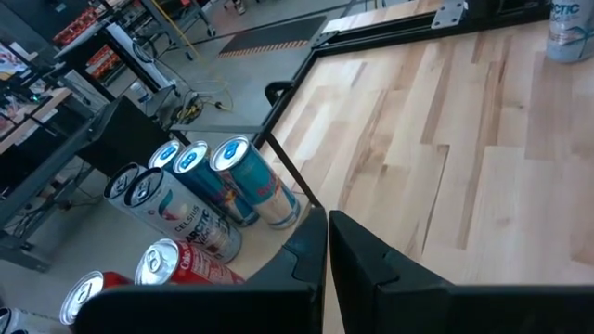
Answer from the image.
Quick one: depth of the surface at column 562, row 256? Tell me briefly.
Somewhere near 29.2 cm.
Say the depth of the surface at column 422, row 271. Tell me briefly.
About 6.3 cm from the camera.
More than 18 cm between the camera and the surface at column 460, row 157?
Yep.
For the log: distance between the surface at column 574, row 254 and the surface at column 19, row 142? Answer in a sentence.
The distance is about 318.8 cm.
